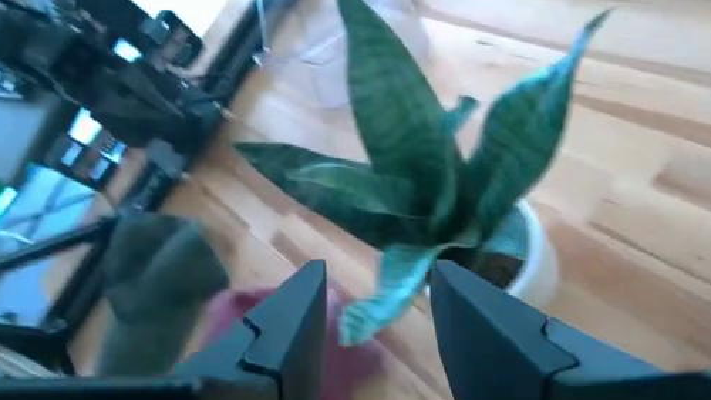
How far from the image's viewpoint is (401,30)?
541 mm

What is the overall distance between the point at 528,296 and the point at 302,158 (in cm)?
18.1

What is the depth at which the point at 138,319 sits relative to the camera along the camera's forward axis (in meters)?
0.532

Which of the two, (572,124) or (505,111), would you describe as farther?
(572,124)

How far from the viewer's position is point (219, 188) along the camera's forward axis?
24.26 inches

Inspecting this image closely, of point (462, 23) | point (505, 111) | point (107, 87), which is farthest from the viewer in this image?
point (462, 23)

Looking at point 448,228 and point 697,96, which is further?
point 697,96

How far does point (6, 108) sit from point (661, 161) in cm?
123.7

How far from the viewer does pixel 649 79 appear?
1.244ft

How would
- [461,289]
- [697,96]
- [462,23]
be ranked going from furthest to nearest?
[462,23] > [697,96] > [461,289]

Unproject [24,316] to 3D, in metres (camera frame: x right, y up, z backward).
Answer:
(-0.476, -0.168, -0.643)

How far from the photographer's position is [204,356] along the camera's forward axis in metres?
0.062

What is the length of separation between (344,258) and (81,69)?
30.8 centimetres

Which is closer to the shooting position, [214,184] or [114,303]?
[114,303]

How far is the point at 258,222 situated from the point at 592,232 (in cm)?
35.9

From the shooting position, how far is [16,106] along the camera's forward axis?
984 millimetres

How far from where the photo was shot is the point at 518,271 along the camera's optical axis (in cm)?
31.0

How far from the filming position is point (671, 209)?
0.337 meters

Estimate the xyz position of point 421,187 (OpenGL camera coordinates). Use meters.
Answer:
(0.040, 0.008, -0.282)

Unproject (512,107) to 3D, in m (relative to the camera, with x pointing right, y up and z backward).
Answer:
(0.079, 0.047, -0.234)

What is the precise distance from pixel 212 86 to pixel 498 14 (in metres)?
0.412

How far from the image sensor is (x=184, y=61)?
48.1 centimetres

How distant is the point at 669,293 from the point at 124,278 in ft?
1.833
